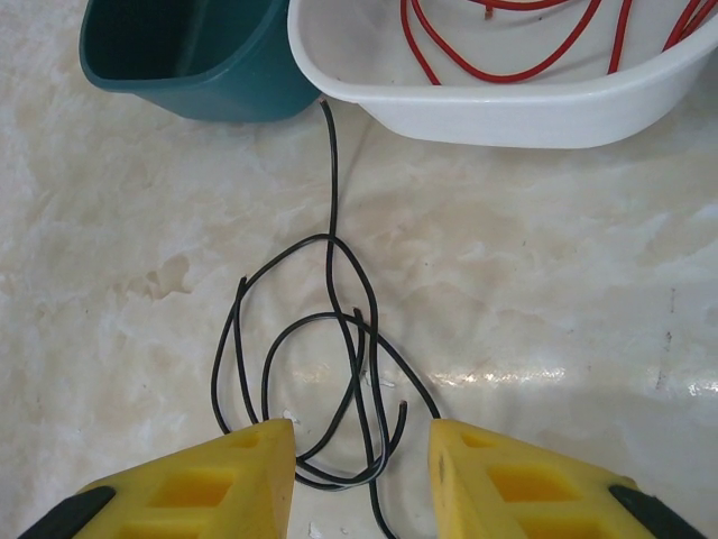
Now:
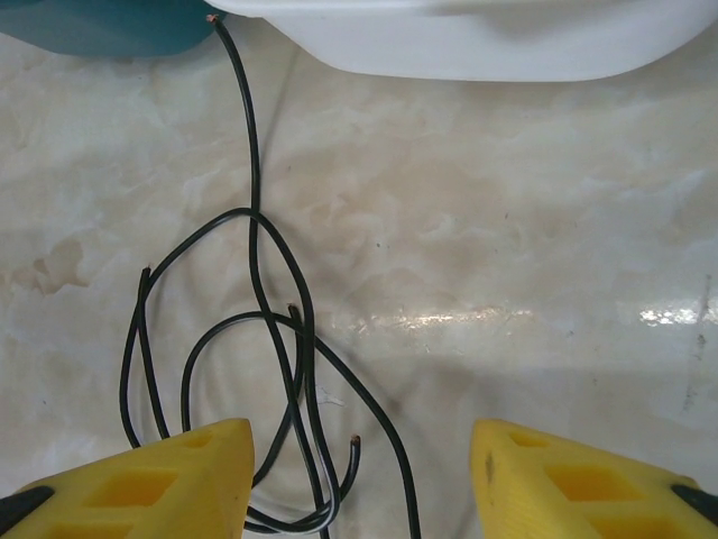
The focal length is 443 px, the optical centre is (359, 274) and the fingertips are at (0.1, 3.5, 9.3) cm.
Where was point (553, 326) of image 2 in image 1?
[558, 325]
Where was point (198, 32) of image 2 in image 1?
[298, 107]
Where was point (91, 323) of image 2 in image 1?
[190, 322]
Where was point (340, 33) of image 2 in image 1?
[411, 114]
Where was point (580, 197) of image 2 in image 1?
[579, 230]
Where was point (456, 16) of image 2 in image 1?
[489, 102]
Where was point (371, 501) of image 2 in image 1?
[412, 463]
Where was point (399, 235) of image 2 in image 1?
[443, 256]
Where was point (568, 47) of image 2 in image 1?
[564, 126]
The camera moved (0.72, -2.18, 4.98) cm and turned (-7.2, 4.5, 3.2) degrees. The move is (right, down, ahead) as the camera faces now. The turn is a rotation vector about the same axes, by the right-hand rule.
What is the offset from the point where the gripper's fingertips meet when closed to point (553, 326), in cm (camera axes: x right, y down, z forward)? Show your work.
Match in image 1: (558, 325)
Lens distortion: small
With the camera's turn undone = (558, 325) rotated by (7.2, -4.5, -3.2) degrees = (518, 259)
Parallax in y = 259 − 326 = -67 px
Pixels from centre = 259 − 274 = -15 px
Depth = (focal length × move down − pixels from centre × move ahead) / parallax = (443 × (-2.18) − (-15) × 4.98) / (-67) = (-965.74 − (-74.7)) / (-67) = -891.04 / (-67) = 13.3 cm
Right of the camera = (x − centre x) × depth / focal length = (553 − 359) × 13.3 / 443 = 5.8 cm
Down from the camera = (y − centre y) × depth / focal length = (326 − 274) × 13.3 / 443 = 1.6 cm
Offset = (right, down, depth) − fingertips = (5.8, 1.6, 13.3) − (0.1, 3.5, 9.3) = (5.7, -1.9, 4.0) cm
Would closing now pinch that exact spot? no
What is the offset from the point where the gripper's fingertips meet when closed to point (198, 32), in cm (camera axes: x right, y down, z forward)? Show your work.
Match in image 1: (298, 107)
Lens distortion: small
With the camera's turn undone = (298, 107) rotated by (7.2, -4.5, -3.2) degrees = (246, 42)
Parallax in x = 246 − 198 = 48 px
Pixels from centre = 246 − 359 = -113 px
Depth = (focal length × move right − pixels from centre × move ahead) / parallax = (443 × 0.72 − (-113) × 4.98) / 48 = (318.96 − (-562.74)) / 48 = 881.7 / 48 = 18.4 cm
Right of the camera ≈ -6.8 cm
Down from the camera ≈ -10.2 cm
Offset = (right, down, depth) − fingertips = (-6.8, -10.2, 18.4) − (0.1, 3.5, 9.3) = (-6.9, -13.7, 9.1) cm
Would closing now pinch that exact spot? no
